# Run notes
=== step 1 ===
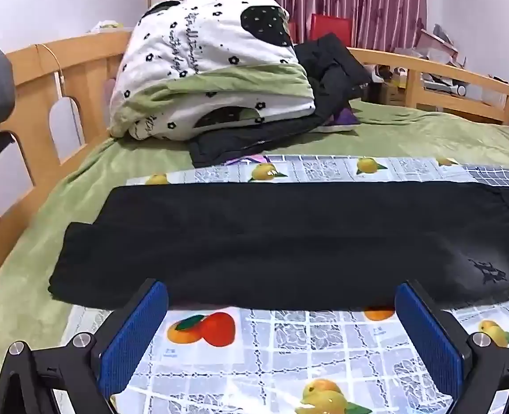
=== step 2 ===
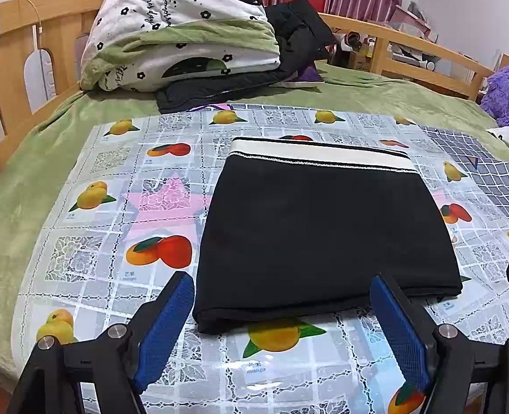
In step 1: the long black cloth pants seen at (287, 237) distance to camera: 40 cm
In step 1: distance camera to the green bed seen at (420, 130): 84 cm
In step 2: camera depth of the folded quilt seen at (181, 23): 59 cm
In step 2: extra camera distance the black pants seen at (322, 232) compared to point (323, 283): 6 cm
